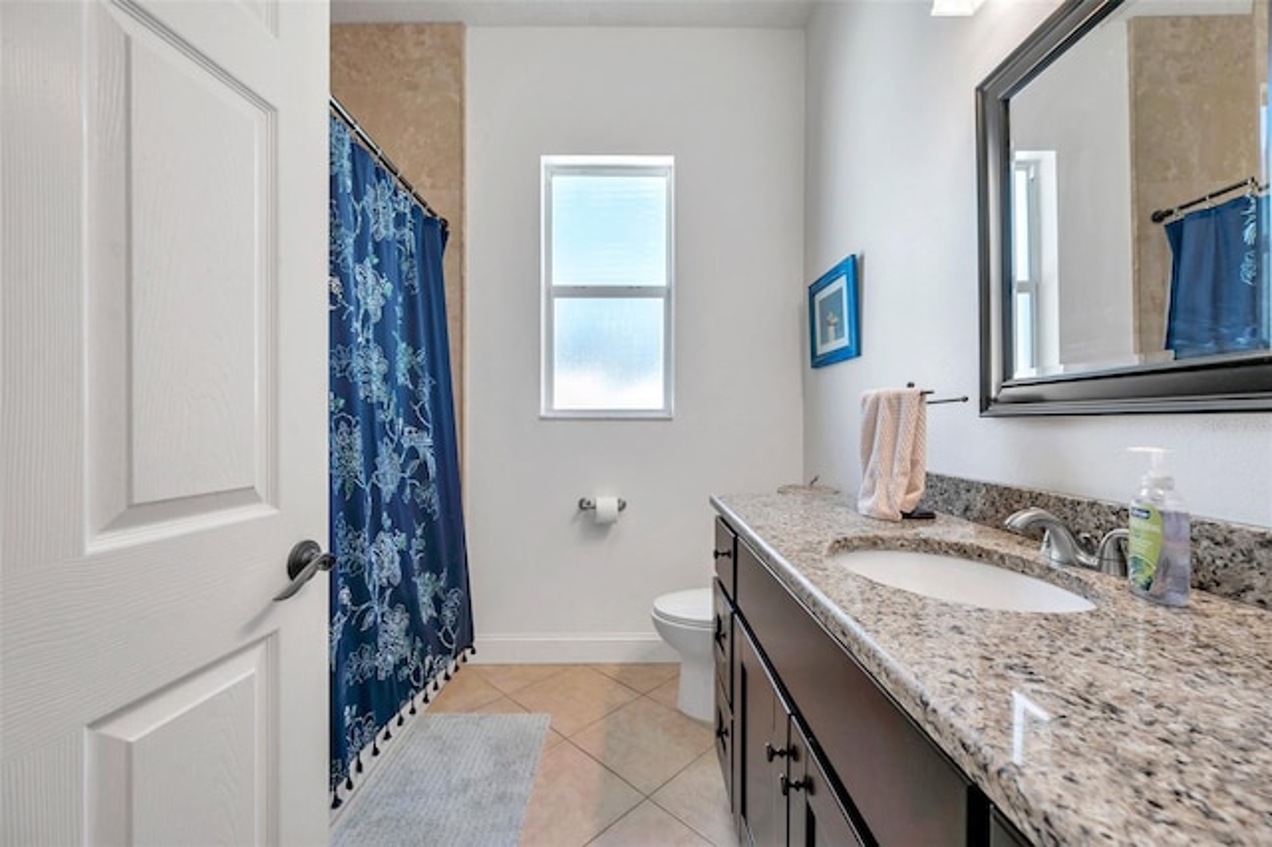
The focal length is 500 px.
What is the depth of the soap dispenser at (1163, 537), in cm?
63.5
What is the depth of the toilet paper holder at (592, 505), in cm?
222.7
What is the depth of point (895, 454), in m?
1.184
